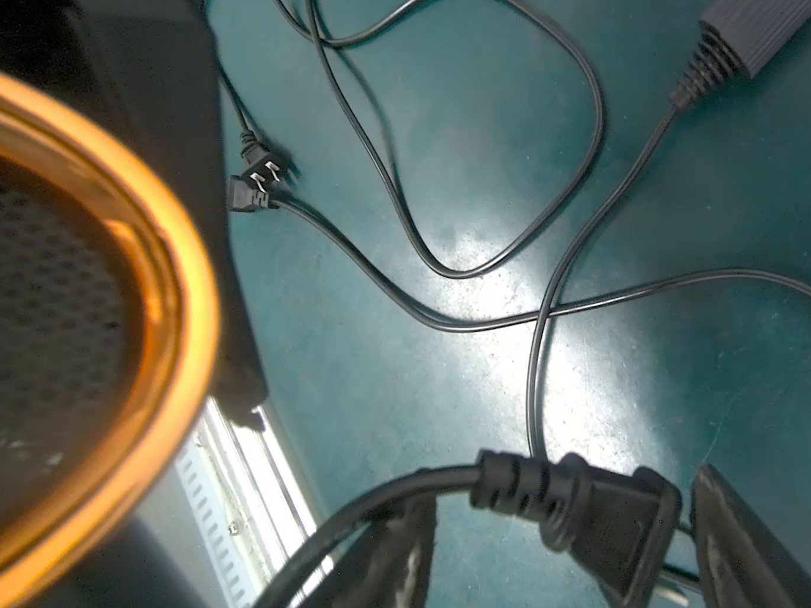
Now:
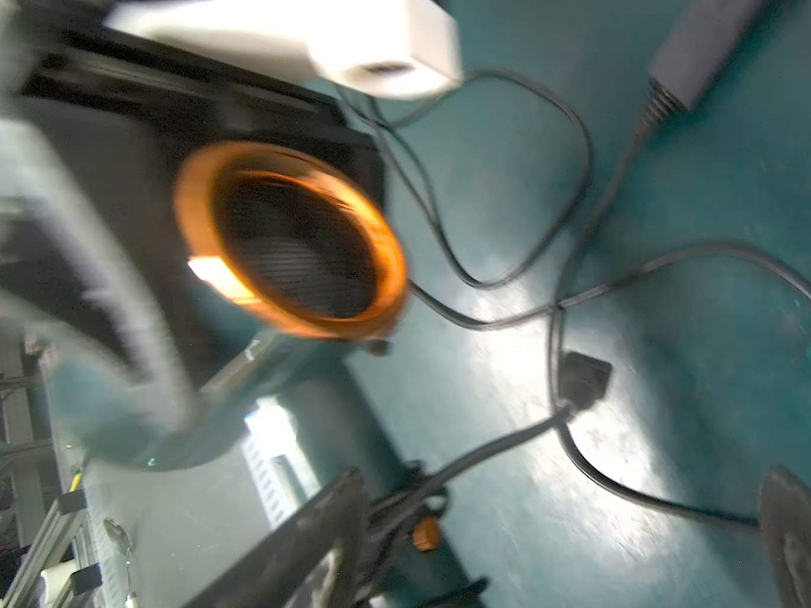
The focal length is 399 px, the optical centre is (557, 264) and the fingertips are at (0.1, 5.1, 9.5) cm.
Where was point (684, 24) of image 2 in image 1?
out of view
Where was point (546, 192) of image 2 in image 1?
[541, 161]
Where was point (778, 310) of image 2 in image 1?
out of view
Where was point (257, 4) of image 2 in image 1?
out of view
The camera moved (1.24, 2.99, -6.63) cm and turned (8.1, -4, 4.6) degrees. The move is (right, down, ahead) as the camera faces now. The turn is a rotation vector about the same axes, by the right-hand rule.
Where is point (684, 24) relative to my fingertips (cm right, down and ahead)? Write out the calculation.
In image 1: out of view, so can't triangulate
Estimated depth: about 23.4 cm
Right of the camera: about 7.5 cm
Down from the camera: about -13.1 cm
From the fingertips = (right, down, depth) - fingertips = (7.5, -13.1, 23.4) - (0.1, 5.1, 9.5) = (7.4, -18.2, 13.9) cm
Between the fingers? no
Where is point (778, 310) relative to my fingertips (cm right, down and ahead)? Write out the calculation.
In image 1: out of view, so can't triangulate
Estimated depth: about 22.7 cm
Right of the camera: about 12.6 cm
Down from the camera: about 2.4 cm
From the fingertips = (right, down, depth) - fingertips = (12.6, 2.4, 22.7) - (0.1, 5.1, 9.5) = (12.5, -2.7, 13.2) cm
Between the fingers? no
